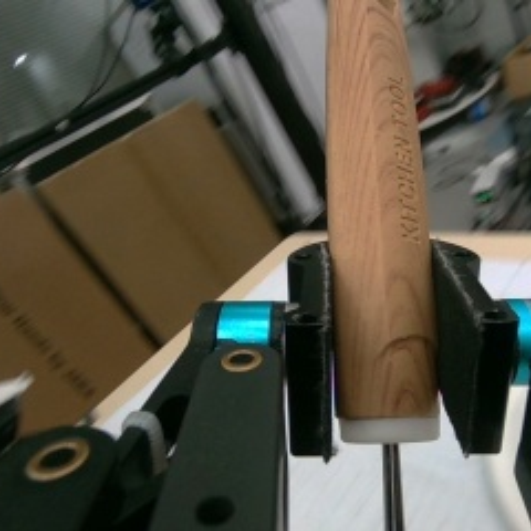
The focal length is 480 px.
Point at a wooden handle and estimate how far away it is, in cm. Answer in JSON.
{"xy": [379, 244], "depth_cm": 8.7}
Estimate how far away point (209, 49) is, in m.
1.333
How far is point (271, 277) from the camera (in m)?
0.741
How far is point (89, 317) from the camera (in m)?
1.837
